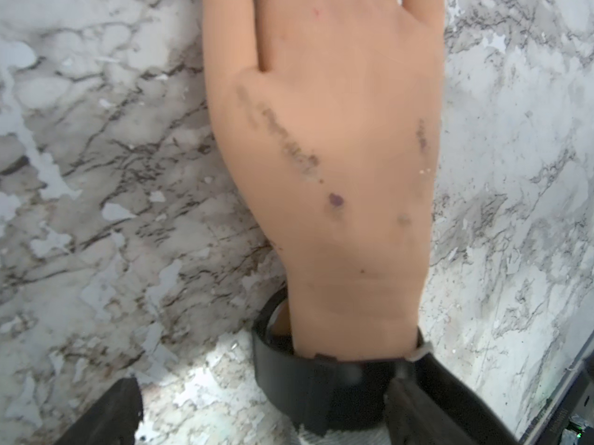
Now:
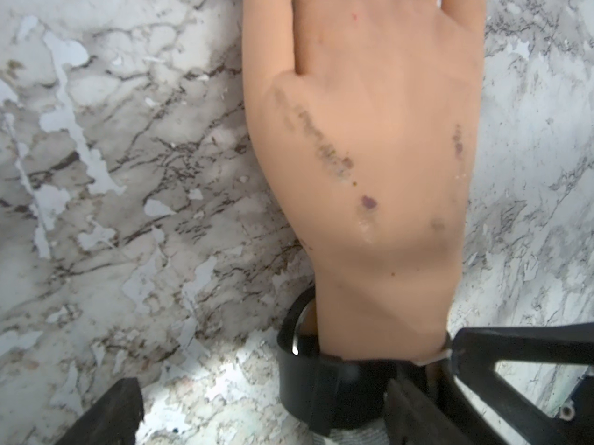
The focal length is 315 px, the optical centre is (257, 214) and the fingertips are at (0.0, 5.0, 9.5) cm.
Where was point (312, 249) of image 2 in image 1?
[282, 249]
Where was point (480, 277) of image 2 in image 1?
[461, 272]
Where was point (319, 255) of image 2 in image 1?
[290, 255]
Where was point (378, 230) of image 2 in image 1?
[346, 227]
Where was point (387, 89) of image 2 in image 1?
[351, 85]
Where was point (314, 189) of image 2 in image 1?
[281, 187]
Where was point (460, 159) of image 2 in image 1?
[424, 154]
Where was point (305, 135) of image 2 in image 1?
[269, 132]
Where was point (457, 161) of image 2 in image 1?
[422, 156]
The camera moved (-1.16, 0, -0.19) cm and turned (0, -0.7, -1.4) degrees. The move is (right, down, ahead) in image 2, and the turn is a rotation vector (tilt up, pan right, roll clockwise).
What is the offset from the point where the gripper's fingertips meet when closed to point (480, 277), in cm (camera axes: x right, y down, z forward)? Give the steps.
Match in image 1: (461, 272)
Lens distortion: small
Corrected for the turn = (461, 272) rotated by (0, 0.7, 1.4) degrees = (465, 278)
Parallax in x = 465 − 480 = -15 px
Pixels from centre = 465 − 257 = 208 px
Depth = (focal length × move right − pixels from centre × move ahead) ÷ parallax = (315 × (-1.16) − 208 × (-0.19)) ÷ (-15) = (-365.4 − (-39.52)) ÷ (-15) = -325.88 ÷ (-15) = 21.7 cm
Right of the camera ≈ 15.4 cm
Down from the camera ≈ 4.1 cm
Offset = (right, down, depth) − fingertips = (15.4, 4.1, 21.7) − (0.0, 5.0, 9.5) = (15.4, -0.9, 12.2) cm
Between the fingers? no
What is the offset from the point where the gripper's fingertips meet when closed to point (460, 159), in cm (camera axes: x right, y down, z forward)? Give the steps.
Match in image 1: (424, 154)
Lens distortion: small
Corrected for the turn = (424, 154) rotated by (0, 0.7, 1.4) degrees = (430, 158)
Parallax in x = 430 − 460 = -30 px
Pixels from centre = 430 − 257 = 173 px
Depth = (focal length × move right − pixels from centre × move ahead) ÷ parallax = (315 × (-1.16) − 173 × (-0.19)) ÷ (-30) = (-365.4 − (-32.87)) ÷ (-30) = -332.53 ÷ (-30) = 11.1 cm
Right of the camera = (x − centre x) × depth ÷ focal length = (460 − 257) × 11.1 ÷ 315 = 7.2 cm
Down from the camera = (y − centre y) × depth ÷ focal length = (159 − 214) × 11.1 ÷ 315 = -1.9 cm
Offset = (right, down, depth) − fingertips = (7.2, -1.9, 11.1) − (0.0, 5.0, 9.5) = (7.2, -6.9, 1.6) cm
Between the fingers? no
